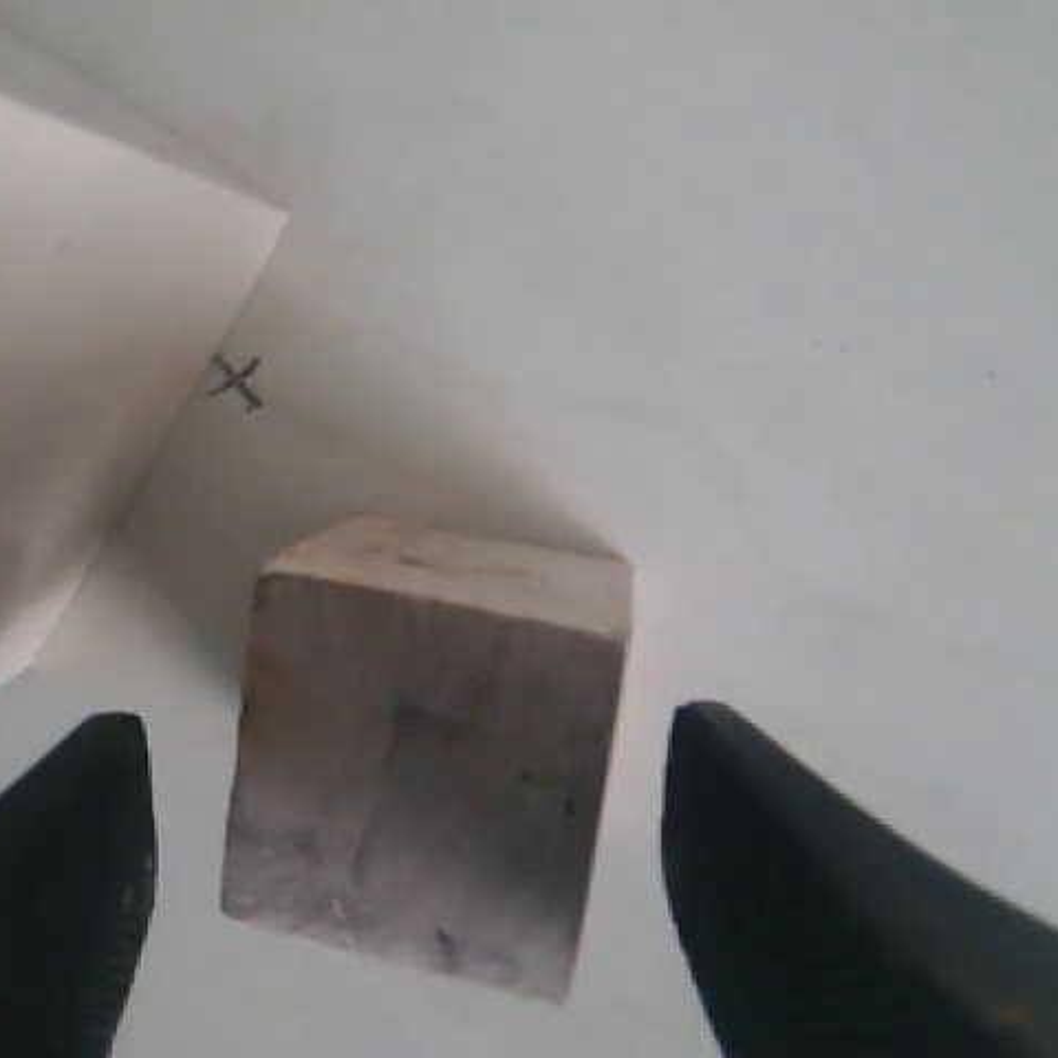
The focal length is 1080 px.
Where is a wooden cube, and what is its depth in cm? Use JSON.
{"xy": [430, 706], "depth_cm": 11.1}
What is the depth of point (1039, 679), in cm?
13.8
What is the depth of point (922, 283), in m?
0.136
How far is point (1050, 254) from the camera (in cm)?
13.3
